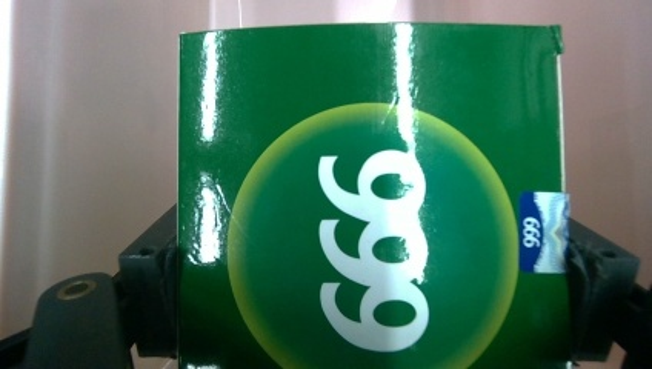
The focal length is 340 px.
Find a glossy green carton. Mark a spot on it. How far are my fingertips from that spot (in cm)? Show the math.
Where the fingertips would meet: at (351, 203), depth ≈ 11.2 cm
Glossy green carton: at (372, 163), depth ≈ 6.7 cm
Forward = object depth - fingertip depth = 6.7 - 11.2 = -4.5 cm
Right of the fingertips ≈ 0.1 cm
Down from the fingertips ≈ -1.1 cm
Distance = √(forward² + right² + down²) = √((-4.5)² + 0.1² + (-1.1)²) = 4.6 cm
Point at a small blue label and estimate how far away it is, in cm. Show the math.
Location: (545, 205)
Opposite edges: (543, 192), (543, 272)
Size in pixels = 272 - 192 = 80 px
Actual size ≈ 1.6 cm
Distance = focal length × actual size / size in pixels = 340 × 1.6 / 80 = 6.8 cm
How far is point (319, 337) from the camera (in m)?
0.07
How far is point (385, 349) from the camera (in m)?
0.07
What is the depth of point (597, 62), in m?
0.21
